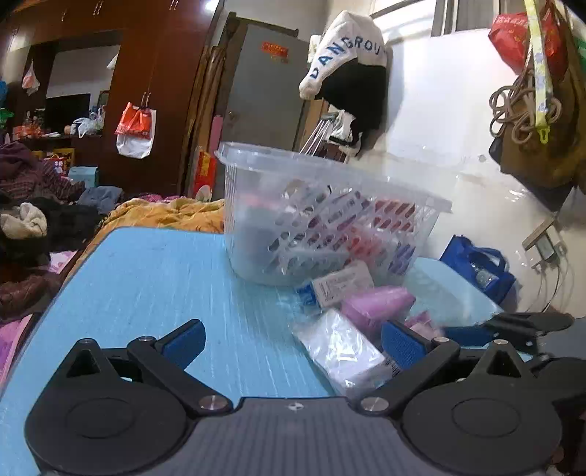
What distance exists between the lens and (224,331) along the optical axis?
206 mm

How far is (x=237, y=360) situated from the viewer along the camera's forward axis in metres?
0.183

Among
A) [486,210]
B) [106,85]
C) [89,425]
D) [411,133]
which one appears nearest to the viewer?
[89,425]

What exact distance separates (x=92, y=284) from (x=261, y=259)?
17.0 cm

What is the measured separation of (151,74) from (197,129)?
732 mm

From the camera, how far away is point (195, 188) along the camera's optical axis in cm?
237.1

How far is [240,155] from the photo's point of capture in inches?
8.34

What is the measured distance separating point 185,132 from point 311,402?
2458 millimetres

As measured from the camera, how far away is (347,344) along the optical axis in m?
0.179

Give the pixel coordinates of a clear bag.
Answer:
(341, 352)

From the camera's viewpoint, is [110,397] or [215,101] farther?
[215,101]

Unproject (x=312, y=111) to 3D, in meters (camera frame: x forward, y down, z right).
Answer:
(2.397, -1.462, 0.194)

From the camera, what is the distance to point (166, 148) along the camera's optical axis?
78.81 inches

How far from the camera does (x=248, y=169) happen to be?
21.1 centimetres

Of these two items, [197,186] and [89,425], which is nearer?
[89,425]

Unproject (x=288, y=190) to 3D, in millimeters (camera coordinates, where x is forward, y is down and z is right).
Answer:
(230, -60, -4)

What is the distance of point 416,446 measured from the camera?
0.142 feet

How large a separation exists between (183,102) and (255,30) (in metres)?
1.070
